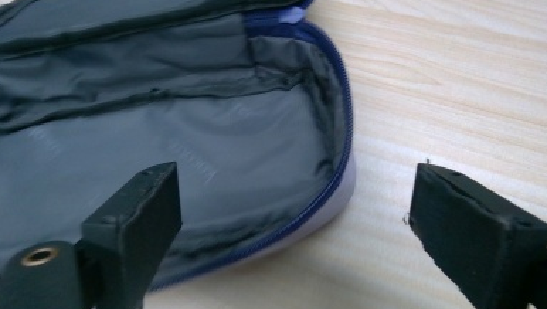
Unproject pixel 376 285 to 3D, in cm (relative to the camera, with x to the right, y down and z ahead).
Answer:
(5.0, 6.4, 15.1)

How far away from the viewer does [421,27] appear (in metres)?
0.222

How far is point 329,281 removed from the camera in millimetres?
153

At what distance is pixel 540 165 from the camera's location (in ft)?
0.560

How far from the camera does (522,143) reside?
177mm

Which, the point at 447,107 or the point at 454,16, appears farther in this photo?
the point at 454,16

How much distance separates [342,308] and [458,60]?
0.175m

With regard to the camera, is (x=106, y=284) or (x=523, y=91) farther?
(x=523, y=91)

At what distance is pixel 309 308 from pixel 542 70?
0.205 metres

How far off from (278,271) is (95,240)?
11.1 cm

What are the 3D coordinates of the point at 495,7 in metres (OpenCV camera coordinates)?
(0.159, -0.105, 0.225)

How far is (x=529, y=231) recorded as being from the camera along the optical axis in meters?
0.064

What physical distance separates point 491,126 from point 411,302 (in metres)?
0.114

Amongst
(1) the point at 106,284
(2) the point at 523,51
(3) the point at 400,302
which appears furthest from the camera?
(2) the point at 523,51

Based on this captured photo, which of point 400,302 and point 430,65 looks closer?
point 400,302

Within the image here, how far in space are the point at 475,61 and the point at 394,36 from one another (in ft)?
0.180

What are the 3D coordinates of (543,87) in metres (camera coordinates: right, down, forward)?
(0.166, -0.041, 0.192)

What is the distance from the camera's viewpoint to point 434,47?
8.42 inches

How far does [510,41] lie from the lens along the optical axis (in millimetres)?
210

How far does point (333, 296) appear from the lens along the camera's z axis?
5.89 inches

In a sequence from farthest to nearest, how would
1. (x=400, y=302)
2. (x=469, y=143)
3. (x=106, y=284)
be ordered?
(x=469, y=143) > (x=400, y=302) > (x=106, y=284)

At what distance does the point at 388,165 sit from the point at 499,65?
0.345 ft

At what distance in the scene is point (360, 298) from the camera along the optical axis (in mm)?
149
